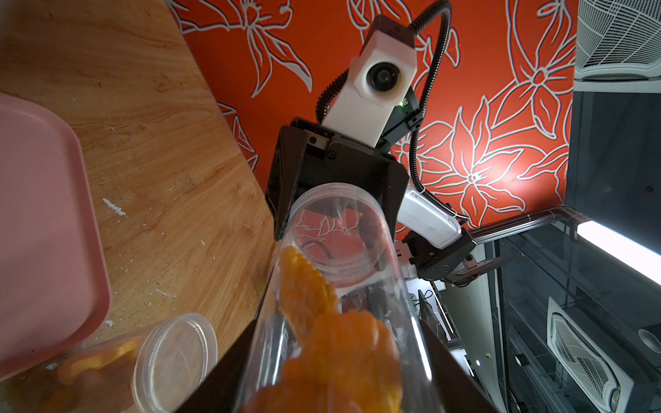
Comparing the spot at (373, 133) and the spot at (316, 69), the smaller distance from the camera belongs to the spot at (373, 133).
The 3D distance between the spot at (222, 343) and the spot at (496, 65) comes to 875mm.
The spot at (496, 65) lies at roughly 627mm from the camera.
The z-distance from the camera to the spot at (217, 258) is 421mm.
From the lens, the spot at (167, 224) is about 344mm away.
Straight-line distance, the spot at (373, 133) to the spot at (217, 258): 367mm.
